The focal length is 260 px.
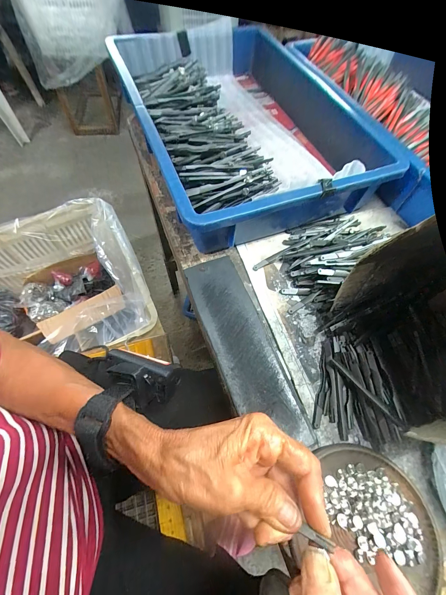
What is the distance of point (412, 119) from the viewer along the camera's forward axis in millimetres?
378

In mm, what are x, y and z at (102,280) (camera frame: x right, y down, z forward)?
(-411, -59, 890)

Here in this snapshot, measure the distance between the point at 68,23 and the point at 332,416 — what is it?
4.311ft

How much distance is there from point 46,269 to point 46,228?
14.5cm

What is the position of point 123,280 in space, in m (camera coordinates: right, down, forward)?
(-0.293, -0.051, 0.770)

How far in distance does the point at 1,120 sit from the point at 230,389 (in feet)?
5.353

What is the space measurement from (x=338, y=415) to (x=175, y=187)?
0.918 feet

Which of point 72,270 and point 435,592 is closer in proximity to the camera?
point 435,592

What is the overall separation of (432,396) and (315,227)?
23.0cm

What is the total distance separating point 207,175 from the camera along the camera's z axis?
303 millimetres

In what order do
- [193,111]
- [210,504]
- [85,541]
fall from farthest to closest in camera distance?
[193,111]
[85,541]
[210,504]

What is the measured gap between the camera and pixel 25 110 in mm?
1345

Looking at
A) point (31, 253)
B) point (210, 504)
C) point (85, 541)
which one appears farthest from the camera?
point (31, 253)

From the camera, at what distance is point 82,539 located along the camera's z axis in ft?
0.793

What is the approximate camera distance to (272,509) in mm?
164

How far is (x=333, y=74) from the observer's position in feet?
1.389

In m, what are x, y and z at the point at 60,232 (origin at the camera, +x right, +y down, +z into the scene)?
(-0.460, -0.185, 0.740)

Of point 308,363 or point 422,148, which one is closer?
point 308,363

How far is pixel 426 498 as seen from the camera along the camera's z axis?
0.741ft

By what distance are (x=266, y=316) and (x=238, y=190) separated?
0.145 m

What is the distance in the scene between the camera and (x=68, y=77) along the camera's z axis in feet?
3.399

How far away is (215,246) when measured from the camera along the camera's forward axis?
1.042 ft
